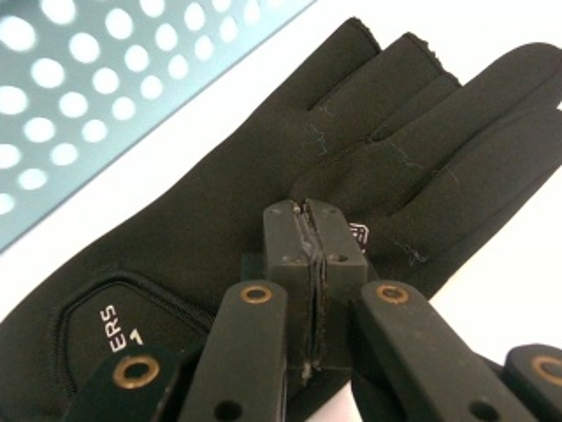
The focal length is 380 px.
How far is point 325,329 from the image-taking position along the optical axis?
81 millimetres

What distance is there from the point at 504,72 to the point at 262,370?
15.1 centimetres

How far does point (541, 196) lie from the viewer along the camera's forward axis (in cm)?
13.9

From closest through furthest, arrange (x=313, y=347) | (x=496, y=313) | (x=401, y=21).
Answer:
(x=313, y=347), (x=496, y=313), (x=401, y=21)

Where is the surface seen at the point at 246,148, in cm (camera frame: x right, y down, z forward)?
(-1.4, -2.6, 15.9)

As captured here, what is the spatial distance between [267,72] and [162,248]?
0.327 feet

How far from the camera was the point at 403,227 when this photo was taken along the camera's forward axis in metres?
0.128

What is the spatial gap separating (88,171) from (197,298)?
0.260 ft

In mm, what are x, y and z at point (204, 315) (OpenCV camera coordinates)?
(-25, 34, 121)

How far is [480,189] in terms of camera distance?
5.15 inches

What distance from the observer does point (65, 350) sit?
117 mm

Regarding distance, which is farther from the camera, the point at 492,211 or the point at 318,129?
the point at 318,129

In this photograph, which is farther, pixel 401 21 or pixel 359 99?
pixel 401 21

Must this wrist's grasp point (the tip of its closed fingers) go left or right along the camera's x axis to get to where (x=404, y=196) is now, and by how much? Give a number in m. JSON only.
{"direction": "right", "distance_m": 0.040}

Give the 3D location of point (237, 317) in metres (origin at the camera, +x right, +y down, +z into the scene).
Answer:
(-0.007, 0.018, 0.065)

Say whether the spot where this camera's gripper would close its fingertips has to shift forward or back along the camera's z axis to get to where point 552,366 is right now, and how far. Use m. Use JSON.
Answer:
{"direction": "back", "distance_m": 0.057}

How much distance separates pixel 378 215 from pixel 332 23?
0.116 m

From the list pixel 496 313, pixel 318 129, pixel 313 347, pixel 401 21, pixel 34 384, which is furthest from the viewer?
pixel 401 21

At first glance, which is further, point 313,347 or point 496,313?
point 496,313

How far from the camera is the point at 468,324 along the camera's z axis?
12.1 centimetres

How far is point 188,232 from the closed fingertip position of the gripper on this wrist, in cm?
5.0

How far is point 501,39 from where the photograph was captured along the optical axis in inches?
7.29

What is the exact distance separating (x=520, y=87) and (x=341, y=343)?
0.126 metres

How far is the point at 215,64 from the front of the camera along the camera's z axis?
177mm

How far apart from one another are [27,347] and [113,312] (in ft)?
0.094

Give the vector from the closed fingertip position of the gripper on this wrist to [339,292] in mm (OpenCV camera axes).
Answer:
(8, 8, -33)

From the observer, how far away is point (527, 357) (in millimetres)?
58
